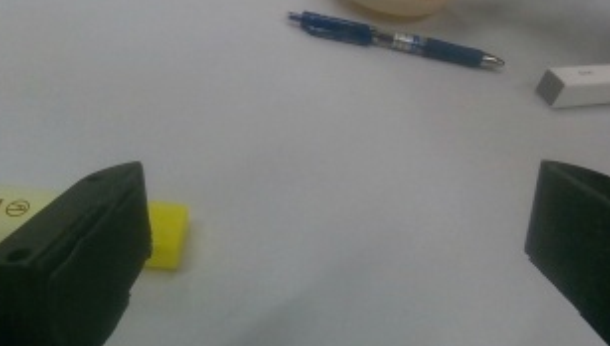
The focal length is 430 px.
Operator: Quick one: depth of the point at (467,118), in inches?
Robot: roughly 9.6 in
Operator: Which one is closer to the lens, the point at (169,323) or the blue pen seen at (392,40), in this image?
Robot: the point at (169,323)
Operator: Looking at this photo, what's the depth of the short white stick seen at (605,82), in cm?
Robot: roughly 25.9 cm
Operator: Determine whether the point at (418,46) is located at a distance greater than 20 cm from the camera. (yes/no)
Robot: yes
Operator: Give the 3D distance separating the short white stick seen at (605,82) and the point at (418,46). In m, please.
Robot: roughly 0.112 m
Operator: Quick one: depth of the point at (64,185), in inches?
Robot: roughly 6.8 in
